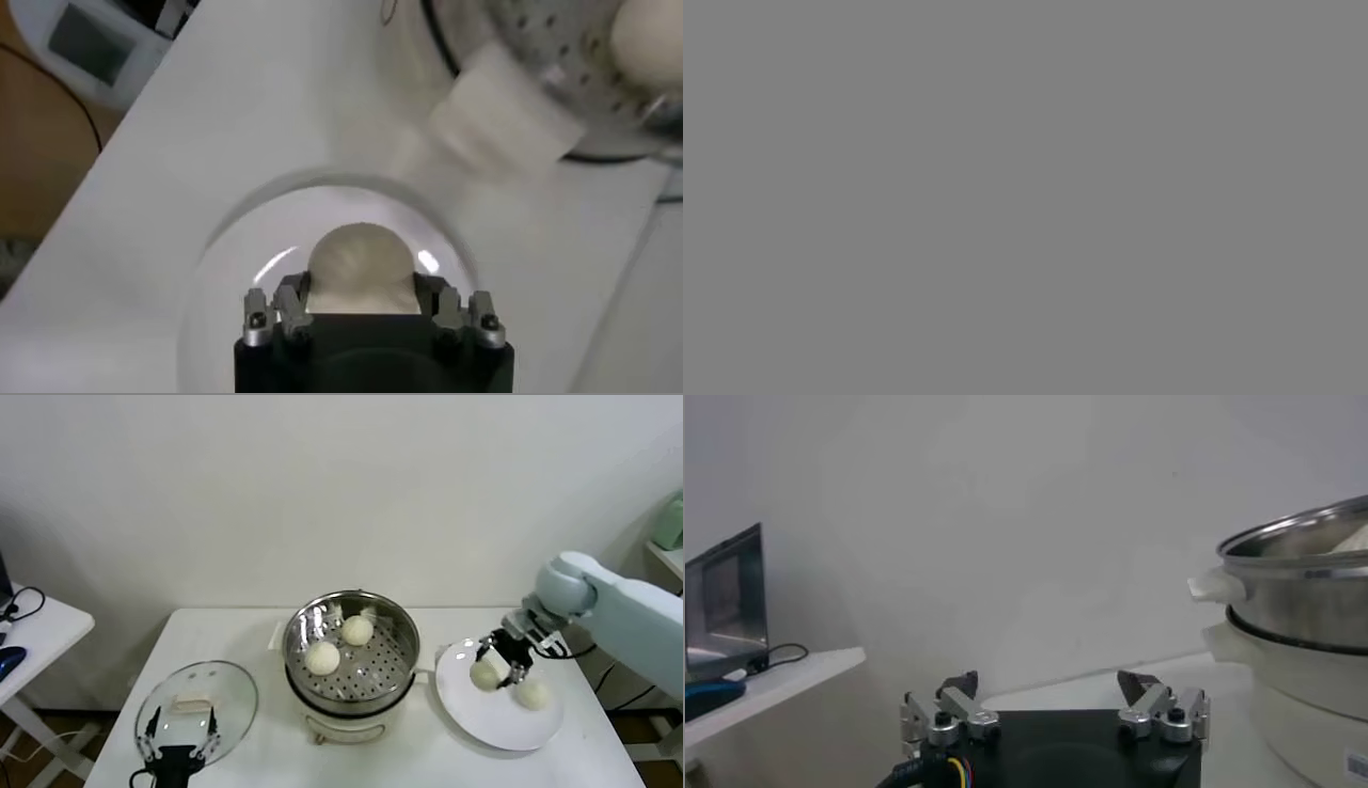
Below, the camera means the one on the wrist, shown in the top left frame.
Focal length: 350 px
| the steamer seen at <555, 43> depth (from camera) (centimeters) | 27 |
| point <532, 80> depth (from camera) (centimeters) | 21 |
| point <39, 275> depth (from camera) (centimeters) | 34 |
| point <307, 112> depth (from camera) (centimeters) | 39 |
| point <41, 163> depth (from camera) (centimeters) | 105 |
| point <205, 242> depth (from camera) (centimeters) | 37 |
